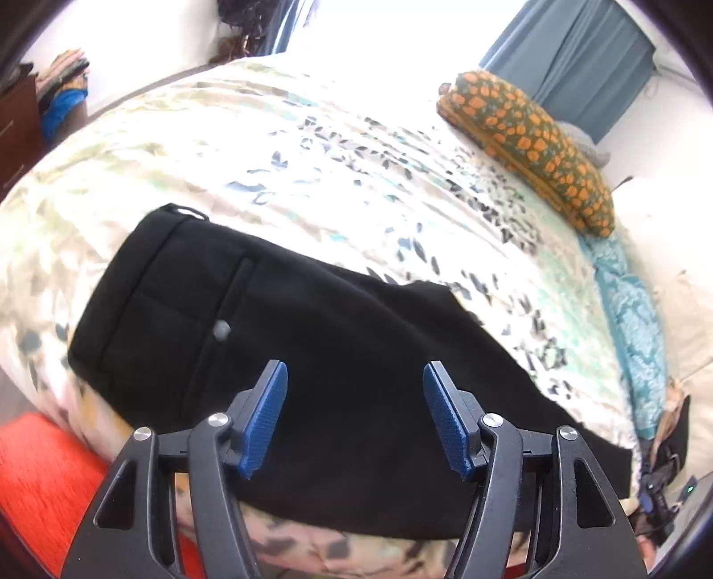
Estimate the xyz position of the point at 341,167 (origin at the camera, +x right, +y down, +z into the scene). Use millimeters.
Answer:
(-18, -197, 393)

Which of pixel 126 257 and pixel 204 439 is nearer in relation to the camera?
pixel 204 439

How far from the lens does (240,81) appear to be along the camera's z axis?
1.494 ft

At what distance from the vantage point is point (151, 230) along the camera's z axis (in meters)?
0.165

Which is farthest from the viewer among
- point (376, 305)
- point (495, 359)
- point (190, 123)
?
point (190, 123)

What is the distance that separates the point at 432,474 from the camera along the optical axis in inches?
7.76

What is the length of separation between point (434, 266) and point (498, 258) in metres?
0.193

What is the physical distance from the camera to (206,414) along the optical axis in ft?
0.472

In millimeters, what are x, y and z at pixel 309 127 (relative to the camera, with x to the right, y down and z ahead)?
(-78, -302, 428)

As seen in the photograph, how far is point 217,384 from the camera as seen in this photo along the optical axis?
15.5 centimetres

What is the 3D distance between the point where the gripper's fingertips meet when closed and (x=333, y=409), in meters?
0.081

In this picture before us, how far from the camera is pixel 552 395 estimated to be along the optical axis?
0.331m

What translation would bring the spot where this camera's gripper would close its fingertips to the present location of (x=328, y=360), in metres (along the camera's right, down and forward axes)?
(-0.018, 0.015, 0.072)

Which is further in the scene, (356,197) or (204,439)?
(356,197)

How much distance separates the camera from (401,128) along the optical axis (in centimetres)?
59.4

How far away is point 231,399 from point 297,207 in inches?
9.05

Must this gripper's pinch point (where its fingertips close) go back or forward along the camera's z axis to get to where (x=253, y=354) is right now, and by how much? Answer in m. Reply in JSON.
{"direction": "forward", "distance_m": 0.044}

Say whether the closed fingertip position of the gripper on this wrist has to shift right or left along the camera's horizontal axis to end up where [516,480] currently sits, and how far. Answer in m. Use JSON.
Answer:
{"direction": "right", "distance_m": 0.041}

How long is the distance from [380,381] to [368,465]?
72 mm

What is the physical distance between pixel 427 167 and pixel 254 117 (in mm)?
356

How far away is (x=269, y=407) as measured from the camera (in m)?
0.091

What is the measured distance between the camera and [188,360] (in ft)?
0.494

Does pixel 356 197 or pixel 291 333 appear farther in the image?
pixel 356 197

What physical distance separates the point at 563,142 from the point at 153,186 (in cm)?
123.7

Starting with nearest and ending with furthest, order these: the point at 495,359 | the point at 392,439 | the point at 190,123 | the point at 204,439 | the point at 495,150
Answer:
the point at 204,439 < the point at 392,439 < the point at 495,359 < the point at 190,123 < the point at 495,150

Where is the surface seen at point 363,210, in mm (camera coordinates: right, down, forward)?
(14, -112, 354)

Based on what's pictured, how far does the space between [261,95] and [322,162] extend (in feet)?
0.874
